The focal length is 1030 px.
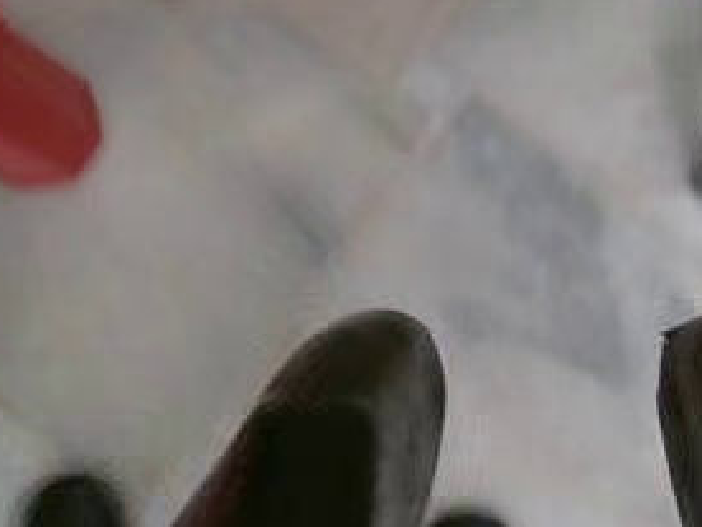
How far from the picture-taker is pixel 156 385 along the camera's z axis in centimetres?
66.7

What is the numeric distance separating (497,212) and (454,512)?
0.192 meters

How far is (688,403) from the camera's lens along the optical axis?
91mm

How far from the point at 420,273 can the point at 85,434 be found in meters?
0.236

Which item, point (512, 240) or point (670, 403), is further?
point (512, 240)

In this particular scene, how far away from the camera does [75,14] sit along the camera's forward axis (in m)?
0.700

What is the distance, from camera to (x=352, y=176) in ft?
2.181

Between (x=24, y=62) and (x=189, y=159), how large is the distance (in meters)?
0.115

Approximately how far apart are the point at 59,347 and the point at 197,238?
4.38 inches

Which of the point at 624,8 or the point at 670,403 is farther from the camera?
the point at 624,8

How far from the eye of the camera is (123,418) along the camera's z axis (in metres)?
0.668

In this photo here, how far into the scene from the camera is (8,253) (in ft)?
2.257

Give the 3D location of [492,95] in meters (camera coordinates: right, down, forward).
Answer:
(0.090, -0.108, 0.657)

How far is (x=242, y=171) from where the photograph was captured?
2.213ft

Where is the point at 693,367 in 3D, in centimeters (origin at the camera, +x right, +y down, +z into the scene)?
(3.1, 1.0, 9.1)

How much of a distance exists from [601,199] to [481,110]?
0.097m

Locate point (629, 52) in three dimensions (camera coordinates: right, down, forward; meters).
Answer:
(0.179, -0.137, 0.647)

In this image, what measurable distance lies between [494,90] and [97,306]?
29.0 cm

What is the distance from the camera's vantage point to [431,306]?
650 millimetres

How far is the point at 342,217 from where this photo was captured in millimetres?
663
